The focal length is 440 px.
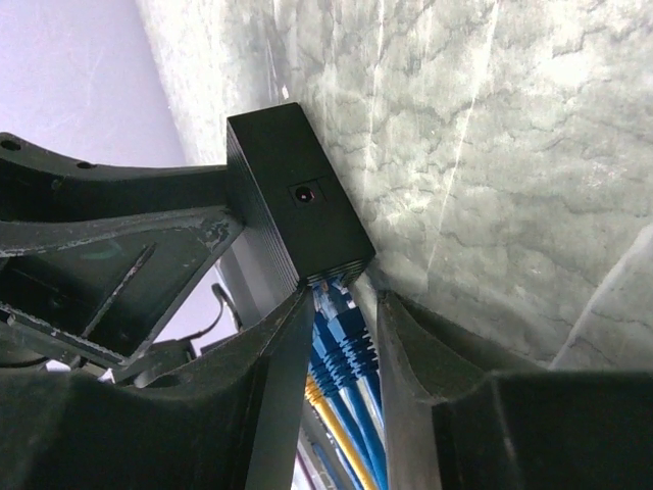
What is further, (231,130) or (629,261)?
(231,130)

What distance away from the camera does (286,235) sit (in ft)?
0.477

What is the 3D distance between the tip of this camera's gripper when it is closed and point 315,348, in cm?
3.0

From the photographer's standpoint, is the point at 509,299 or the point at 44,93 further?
the point at 44,93

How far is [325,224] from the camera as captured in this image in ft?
0.485

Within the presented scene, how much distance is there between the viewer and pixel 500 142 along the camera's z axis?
79 mm

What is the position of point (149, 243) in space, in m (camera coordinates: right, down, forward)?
(-0.071, -0.001, 0.184)

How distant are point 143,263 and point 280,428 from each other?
0.119 m

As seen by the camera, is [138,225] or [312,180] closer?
[312,180]

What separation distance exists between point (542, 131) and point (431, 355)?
0.151 ft

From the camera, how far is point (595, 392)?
0.031m

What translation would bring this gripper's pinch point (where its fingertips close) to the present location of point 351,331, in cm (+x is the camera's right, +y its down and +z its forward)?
(0.4, 1.4, 1.3)

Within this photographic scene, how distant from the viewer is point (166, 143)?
0.669 m

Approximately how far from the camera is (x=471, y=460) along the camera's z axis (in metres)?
0.038

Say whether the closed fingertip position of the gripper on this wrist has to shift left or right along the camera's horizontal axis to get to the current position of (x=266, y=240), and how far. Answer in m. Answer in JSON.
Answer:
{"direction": "left", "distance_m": 0.027}

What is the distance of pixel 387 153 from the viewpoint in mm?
119

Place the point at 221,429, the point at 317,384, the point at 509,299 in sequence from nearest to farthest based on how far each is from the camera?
1. the point at 221,429
2. the point at 509,299
3. the point at 317,384

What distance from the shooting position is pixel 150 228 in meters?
0.180

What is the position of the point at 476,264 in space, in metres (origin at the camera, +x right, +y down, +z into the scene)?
(0.034, 0.005, 0.098)

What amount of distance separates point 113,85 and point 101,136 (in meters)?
0.071

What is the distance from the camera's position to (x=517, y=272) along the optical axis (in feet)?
0.283

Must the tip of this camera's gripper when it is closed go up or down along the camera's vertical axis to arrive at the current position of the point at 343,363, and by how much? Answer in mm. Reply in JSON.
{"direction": "down", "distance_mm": 26}

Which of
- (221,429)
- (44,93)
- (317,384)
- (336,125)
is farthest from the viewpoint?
(44,93)

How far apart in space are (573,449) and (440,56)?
7.8 centimetres

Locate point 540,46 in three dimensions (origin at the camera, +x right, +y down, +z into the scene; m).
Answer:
(0.033, -0.030, 0.065)

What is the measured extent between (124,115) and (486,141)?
0.653 m

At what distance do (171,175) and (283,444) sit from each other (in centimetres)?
15.1
